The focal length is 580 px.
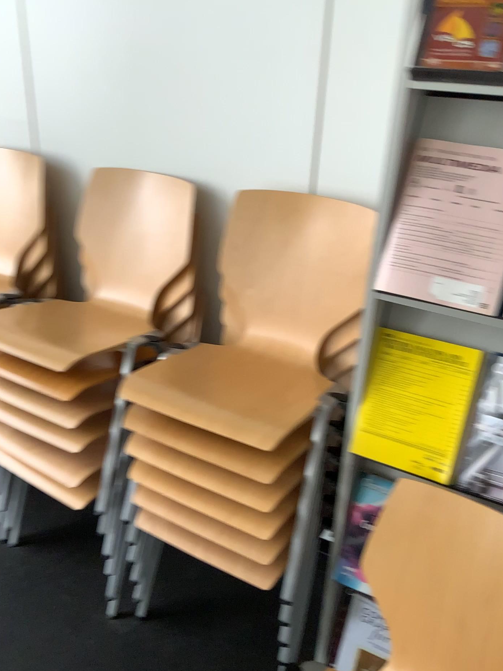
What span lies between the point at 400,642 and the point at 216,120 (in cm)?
135

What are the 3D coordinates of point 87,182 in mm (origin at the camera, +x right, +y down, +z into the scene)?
(-542, -502, 1895)

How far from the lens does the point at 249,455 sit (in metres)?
1.21

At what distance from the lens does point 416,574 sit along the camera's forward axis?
1.12 m

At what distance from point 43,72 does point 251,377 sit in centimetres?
120

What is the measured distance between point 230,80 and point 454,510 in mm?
1196

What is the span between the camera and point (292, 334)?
1549 millimetres

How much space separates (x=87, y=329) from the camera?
1.62 meters

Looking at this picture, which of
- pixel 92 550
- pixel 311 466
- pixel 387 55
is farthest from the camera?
pixel 92 550

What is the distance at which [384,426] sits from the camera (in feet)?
3.92

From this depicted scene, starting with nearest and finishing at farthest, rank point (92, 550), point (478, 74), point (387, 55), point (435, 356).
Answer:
point (478, 74), point (387, 55), point (435, 356), point (92, 550)

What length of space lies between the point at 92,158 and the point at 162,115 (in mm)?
301

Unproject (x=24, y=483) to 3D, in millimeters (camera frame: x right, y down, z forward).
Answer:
(-763, 497, 1944)

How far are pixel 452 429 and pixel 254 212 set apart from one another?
0.75 meters

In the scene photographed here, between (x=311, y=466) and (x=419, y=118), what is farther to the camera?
(x=311, y=466)

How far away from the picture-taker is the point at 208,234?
5.65 ft

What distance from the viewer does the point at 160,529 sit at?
4.89 ft

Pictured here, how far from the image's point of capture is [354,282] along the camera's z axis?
1.42m

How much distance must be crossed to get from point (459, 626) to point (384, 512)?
0.78 feet

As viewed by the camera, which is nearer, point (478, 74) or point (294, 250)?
point (478, 74)

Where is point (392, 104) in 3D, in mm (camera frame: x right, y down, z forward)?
(237, -389, 966)

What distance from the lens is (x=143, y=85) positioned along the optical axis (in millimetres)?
1672

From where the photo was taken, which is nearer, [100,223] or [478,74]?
[478,74]
